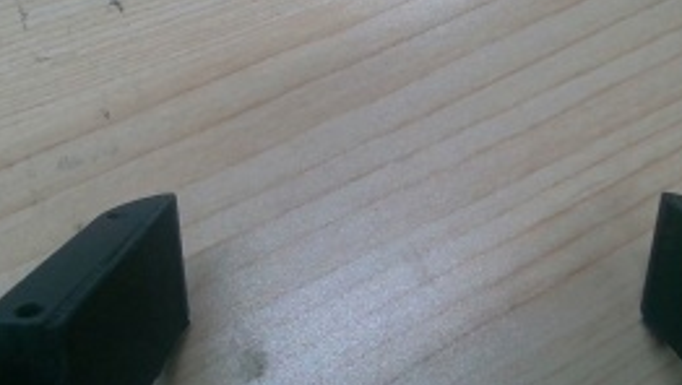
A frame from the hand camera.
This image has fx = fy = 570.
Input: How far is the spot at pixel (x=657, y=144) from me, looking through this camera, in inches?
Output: About 4.7 inches
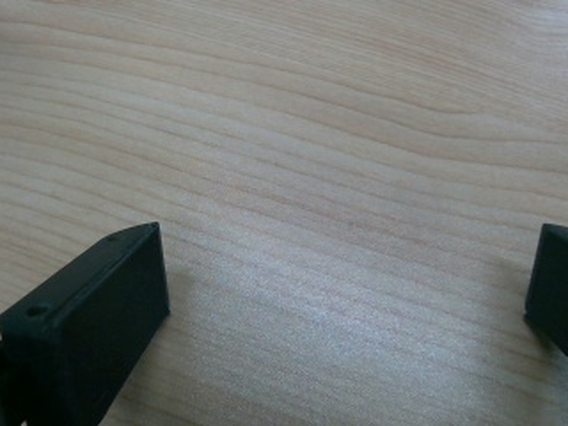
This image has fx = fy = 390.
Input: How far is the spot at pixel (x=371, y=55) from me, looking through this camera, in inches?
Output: About 5.4 inches
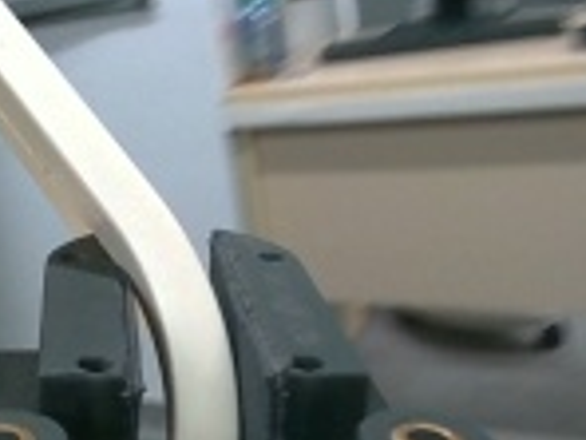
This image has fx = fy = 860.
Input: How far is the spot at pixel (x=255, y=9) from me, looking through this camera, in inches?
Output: About 61.8 inches
